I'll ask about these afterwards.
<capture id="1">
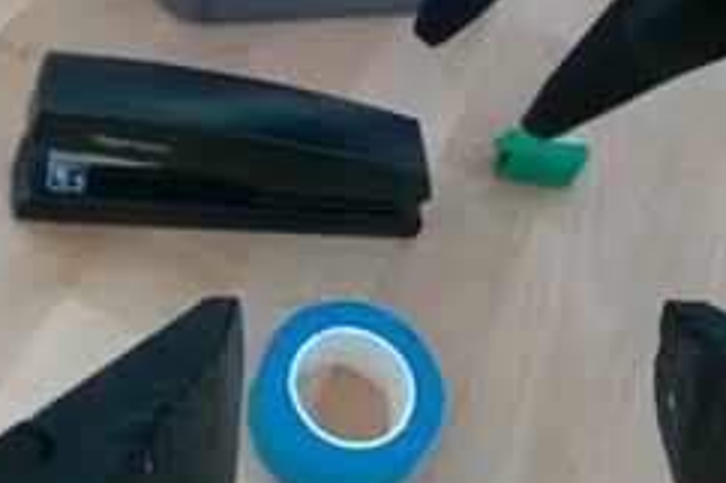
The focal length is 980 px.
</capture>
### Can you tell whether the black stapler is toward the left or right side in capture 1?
left

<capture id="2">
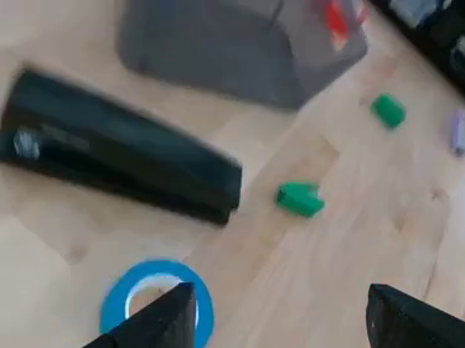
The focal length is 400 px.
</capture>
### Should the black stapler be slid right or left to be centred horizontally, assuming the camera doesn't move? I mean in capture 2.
right

